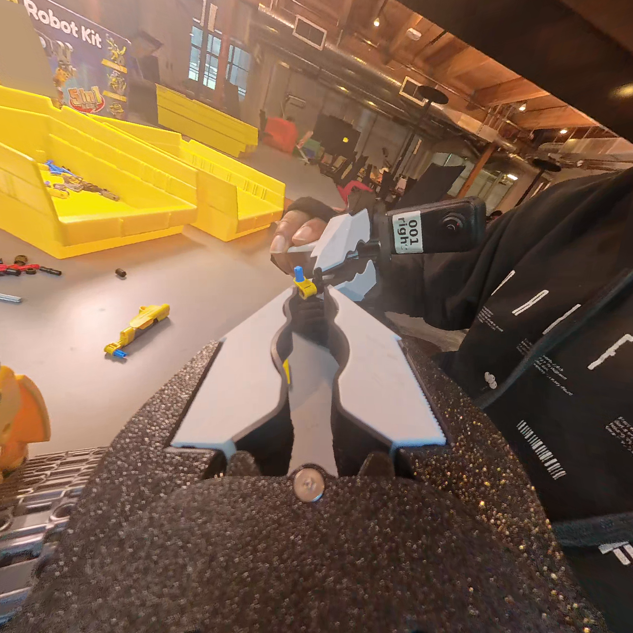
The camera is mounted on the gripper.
| dist the spot at (x=320, y=392) to the spot at (x=210, y=448) (millimeters) | 221 |
| camera proximity the spot at (x=339, y=85) vs the spot at (x=210, y=448) | spot at (x=210, y=448) |
| front-most of the spot at (x=539, y=110), the spot at (x=320, y=392) | spot at (x=320, y=392) |
